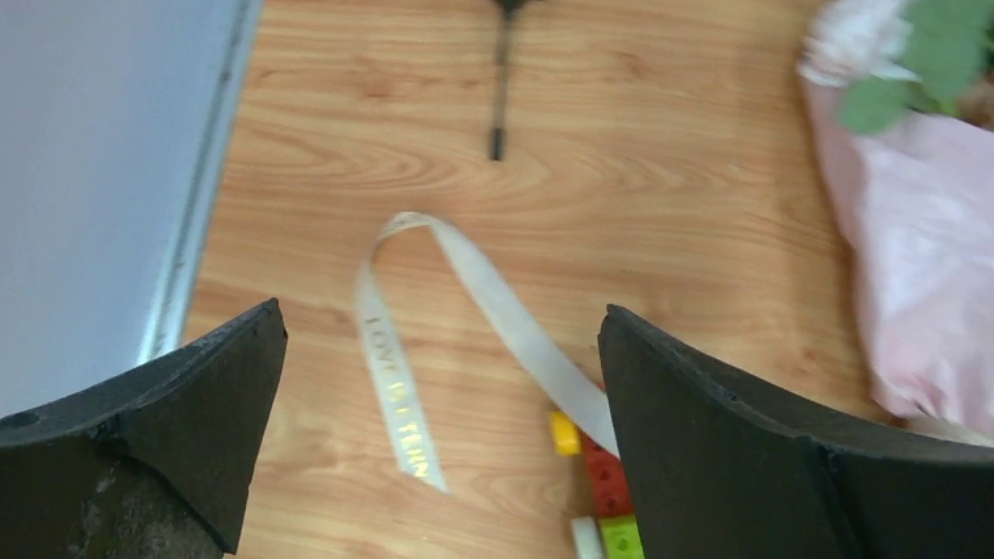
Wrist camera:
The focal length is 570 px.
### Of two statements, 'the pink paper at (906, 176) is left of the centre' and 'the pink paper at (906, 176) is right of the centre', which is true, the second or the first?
the second

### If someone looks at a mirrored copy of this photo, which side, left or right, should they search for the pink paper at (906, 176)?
left

